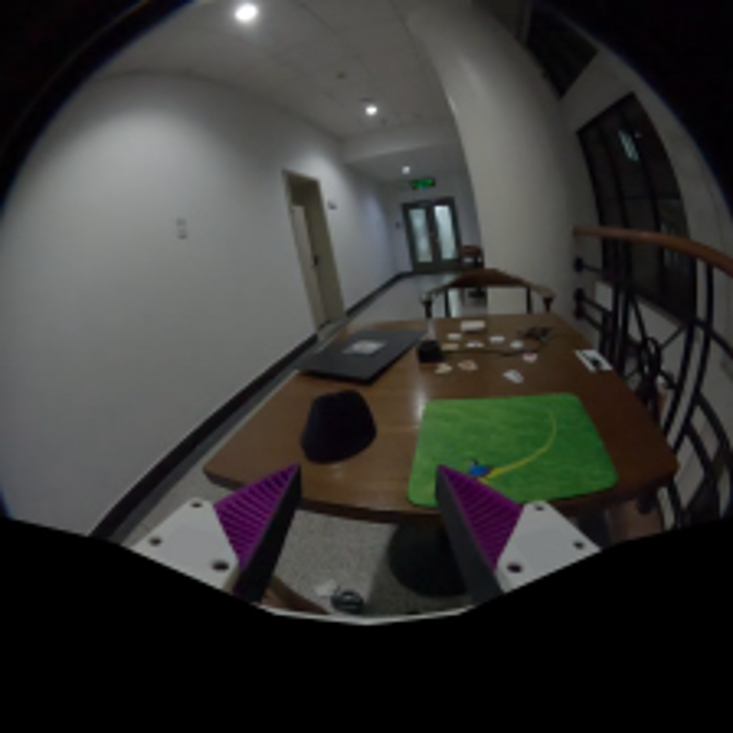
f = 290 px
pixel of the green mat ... (525, 443)
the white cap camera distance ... White cap not found.
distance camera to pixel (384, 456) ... 0.36 m.
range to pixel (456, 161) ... 4.33 m.
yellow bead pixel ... Not in the image.
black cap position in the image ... (335, 423)
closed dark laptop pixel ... (361, 348)
